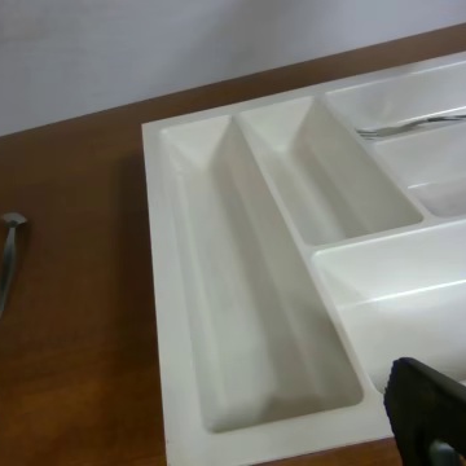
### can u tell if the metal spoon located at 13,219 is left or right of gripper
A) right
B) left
B

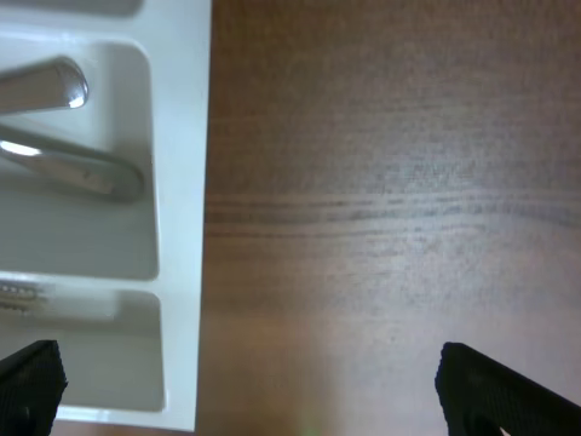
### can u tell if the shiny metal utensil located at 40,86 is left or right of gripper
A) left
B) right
A

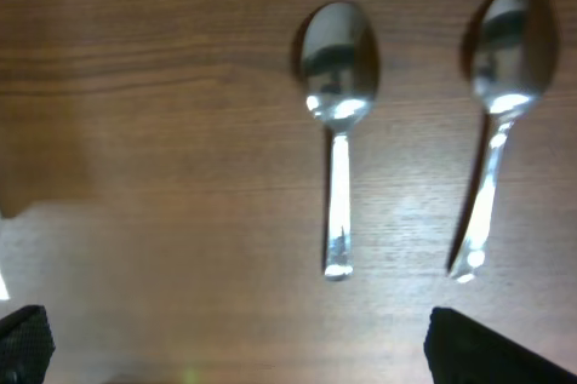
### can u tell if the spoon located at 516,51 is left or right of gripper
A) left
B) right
B

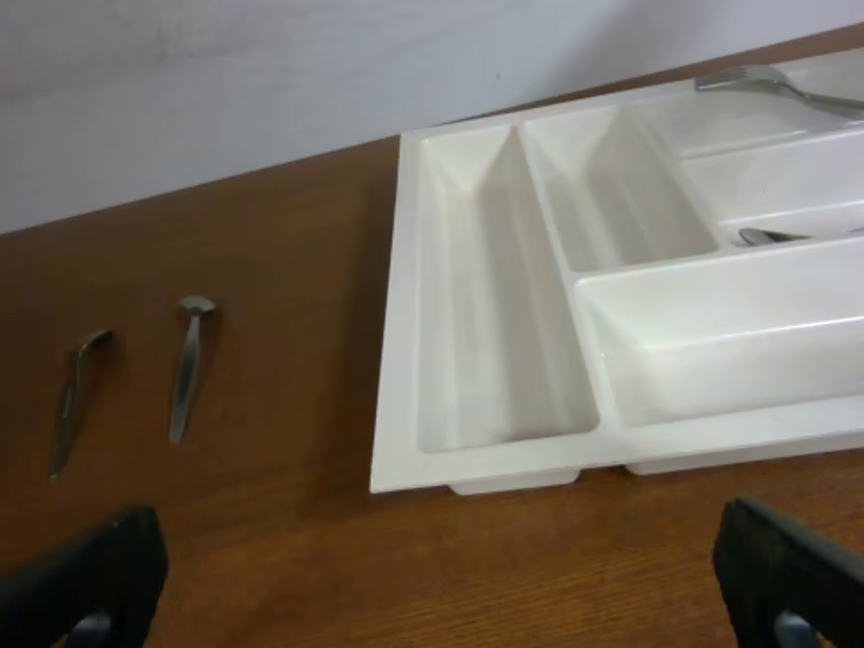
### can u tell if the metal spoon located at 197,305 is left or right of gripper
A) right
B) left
B

